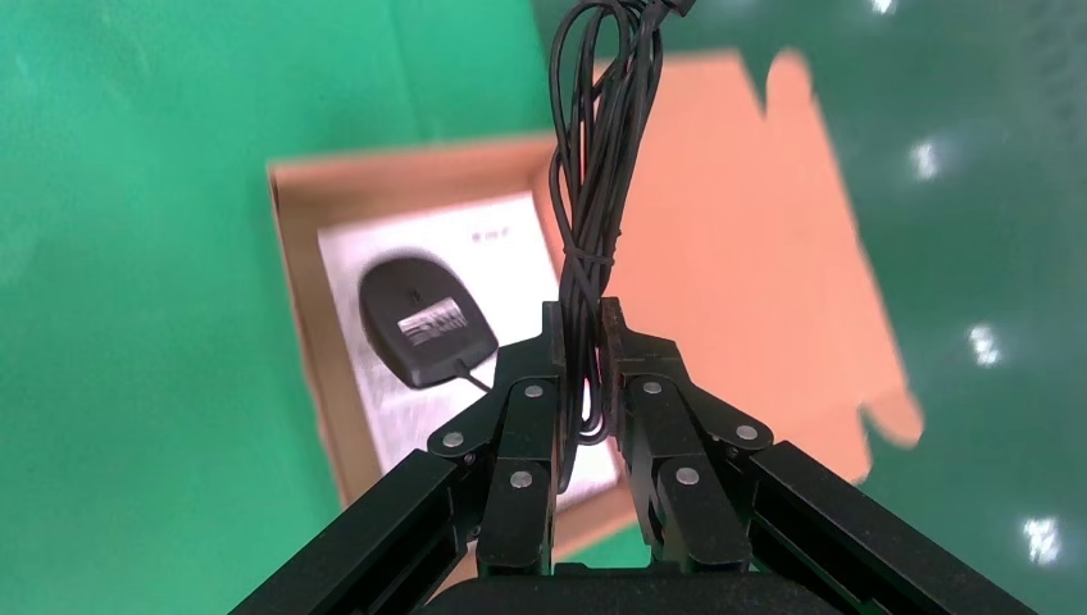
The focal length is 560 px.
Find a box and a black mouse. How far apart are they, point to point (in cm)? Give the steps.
Box: at (741, 278), depth ~ 39.7 cm
Black mouse: at (432, 338), depth ~ 32.3 cm
Gap in the image plane ~ 20.8 cm
Depth gap = 39.7 - 32.3 = 7.4 cm
Total distance = sqrt(gap in the image plane**2 + depth gap**2) = sqrt(20.8**2 + 7.4**2) = 22.1 cm
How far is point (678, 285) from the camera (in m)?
0.37
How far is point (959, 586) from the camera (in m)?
0.07
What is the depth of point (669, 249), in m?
0.38
